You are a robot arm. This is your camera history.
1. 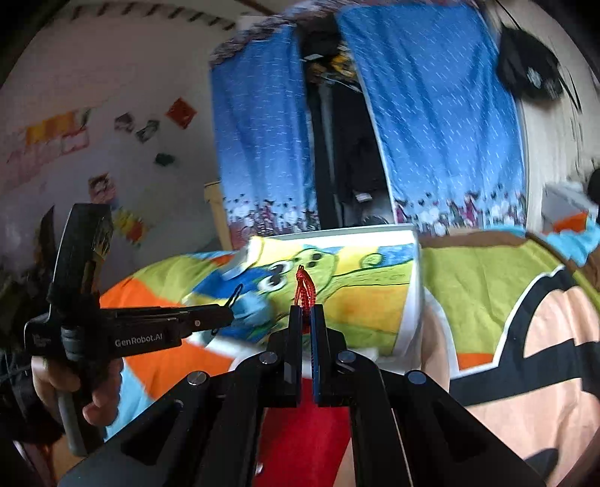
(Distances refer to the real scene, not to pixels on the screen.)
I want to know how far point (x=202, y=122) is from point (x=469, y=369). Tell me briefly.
About 122.1 inches apart.
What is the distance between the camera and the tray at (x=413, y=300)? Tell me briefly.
Around 10.3 inches.
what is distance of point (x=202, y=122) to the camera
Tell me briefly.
Somewhere near 91.6 inches.
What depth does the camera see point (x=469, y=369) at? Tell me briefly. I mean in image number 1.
Roughly 6.8 inches from the viewpoint.
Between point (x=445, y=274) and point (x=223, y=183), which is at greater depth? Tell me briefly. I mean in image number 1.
Probably point (x=223, y=183).
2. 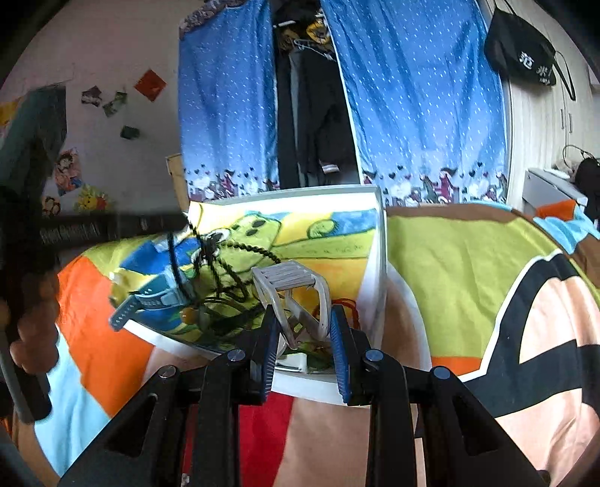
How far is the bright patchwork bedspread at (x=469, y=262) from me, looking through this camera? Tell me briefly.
8.0 inches or so.
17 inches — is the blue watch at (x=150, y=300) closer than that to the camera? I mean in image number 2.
yes
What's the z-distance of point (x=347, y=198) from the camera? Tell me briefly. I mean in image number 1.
That's 43.9 inches.
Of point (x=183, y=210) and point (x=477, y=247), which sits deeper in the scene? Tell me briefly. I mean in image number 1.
Point (x=183, y=210) sits farther back.
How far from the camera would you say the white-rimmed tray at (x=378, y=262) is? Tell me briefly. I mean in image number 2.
I'd say 7.9 inches.
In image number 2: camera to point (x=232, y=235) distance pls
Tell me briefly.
Depth: 13.5 inches.
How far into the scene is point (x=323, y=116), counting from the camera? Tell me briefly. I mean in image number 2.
That's 33.2 inches.
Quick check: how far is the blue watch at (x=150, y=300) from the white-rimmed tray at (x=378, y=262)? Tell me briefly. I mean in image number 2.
Roughly 9.5 inches.
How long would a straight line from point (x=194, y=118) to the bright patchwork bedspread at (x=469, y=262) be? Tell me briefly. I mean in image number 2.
It comes to 53.7 inches.
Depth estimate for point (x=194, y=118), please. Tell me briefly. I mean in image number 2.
I'd say 40.3 inches.
